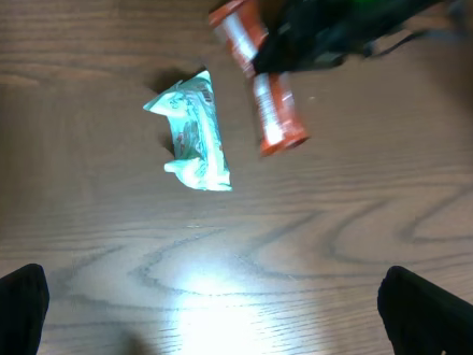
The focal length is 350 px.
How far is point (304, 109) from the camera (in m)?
0.391
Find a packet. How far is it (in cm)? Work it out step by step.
Location: (185, 103)
Opposite edges: (175, 84), (196, 189)
Span in the image = sqrt((196 - 175)**2 + (189 - 84)**2) = 107 px
Actual span ~ 11.3 cm
Distance from the camera = focal length * actual span / span in the image = 350 * 11.3 / 107 = 37.0 cm
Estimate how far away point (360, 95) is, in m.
0.397
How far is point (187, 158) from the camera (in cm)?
36.4
